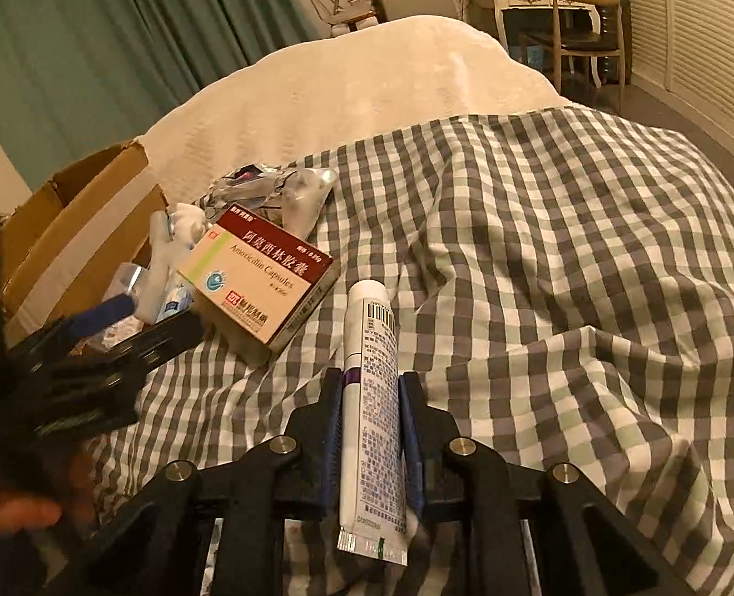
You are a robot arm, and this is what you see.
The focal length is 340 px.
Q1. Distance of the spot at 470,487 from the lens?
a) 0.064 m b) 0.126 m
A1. a)

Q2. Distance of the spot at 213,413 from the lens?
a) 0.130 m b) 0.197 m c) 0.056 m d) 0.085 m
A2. b)

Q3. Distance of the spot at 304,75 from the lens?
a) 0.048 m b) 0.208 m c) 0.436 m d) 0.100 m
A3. c)

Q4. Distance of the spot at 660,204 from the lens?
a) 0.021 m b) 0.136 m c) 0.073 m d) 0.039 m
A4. b)

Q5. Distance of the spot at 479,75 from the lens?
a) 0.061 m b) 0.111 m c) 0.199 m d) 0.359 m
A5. d)

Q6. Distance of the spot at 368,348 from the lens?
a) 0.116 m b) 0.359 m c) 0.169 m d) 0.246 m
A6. a)

